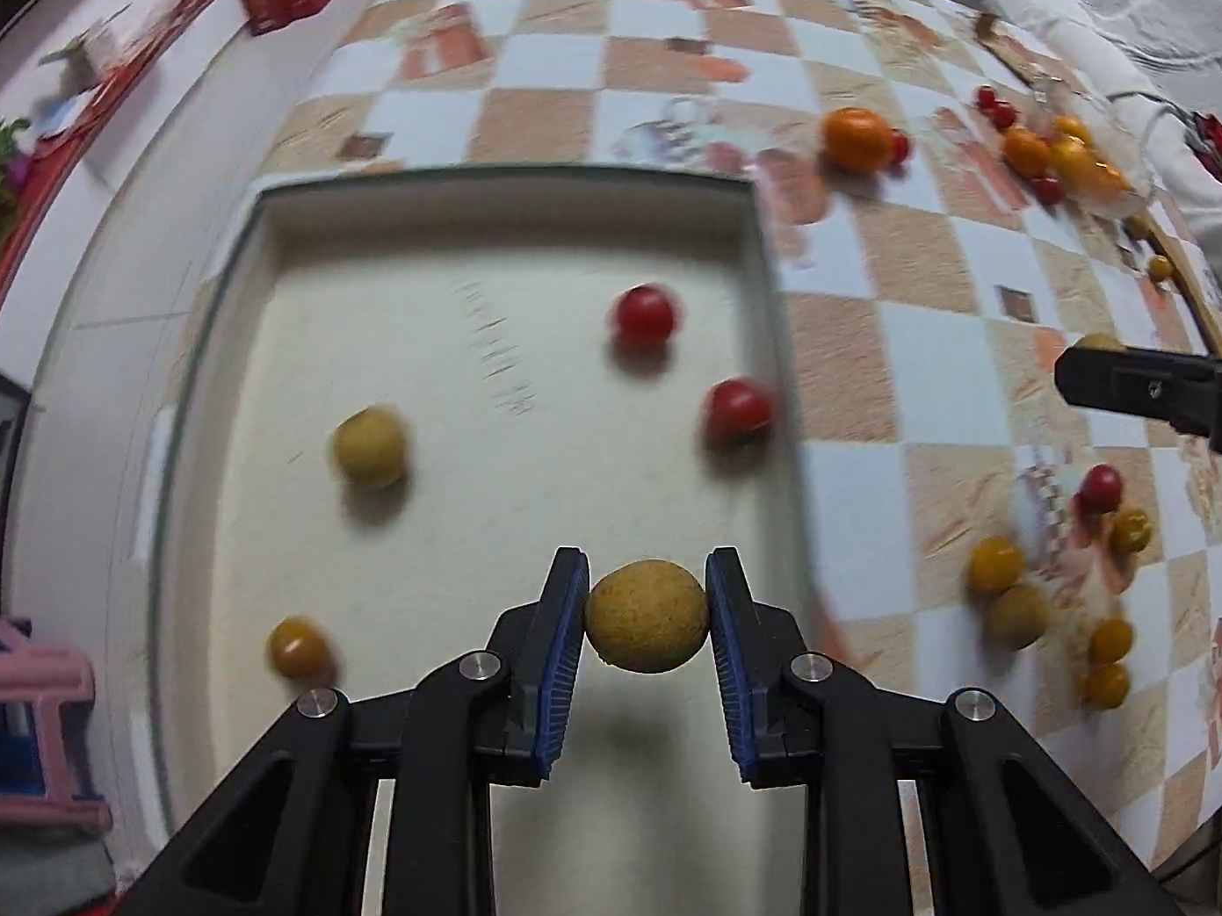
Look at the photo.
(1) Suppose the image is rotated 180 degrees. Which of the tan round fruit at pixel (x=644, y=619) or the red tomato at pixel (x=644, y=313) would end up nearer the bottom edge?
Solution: The red tomato.
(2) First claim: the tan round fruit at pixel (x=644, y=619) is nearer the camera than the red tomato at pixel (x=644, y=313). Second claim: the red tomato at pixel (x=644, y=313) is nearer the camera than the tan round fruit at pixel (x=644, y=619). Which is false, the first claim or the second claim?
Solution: The second claim.
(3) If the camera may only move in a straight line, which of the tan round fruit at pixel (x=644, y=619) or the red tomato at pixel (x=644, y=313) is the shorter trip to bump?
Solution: The tan round fruit.
